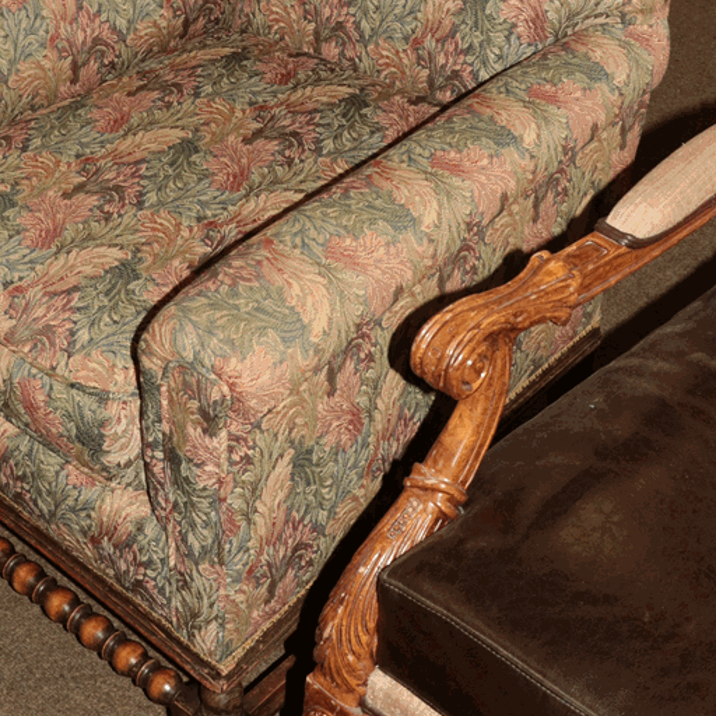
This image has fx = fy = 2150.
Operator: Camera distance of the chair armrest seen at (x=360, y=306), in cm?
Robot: Looks like 200.6 centimetres.
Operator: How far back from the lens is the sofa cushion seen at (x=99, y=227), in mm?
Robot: It's 2283 millimetres away.
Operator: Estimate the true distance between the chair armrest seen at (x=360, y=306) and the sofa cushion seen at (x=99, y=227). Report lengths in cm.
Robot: About 38.7 centimetres apart.
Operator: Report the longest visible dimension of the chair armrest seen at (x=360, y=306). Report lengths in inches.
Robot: 25.5 inches or so.
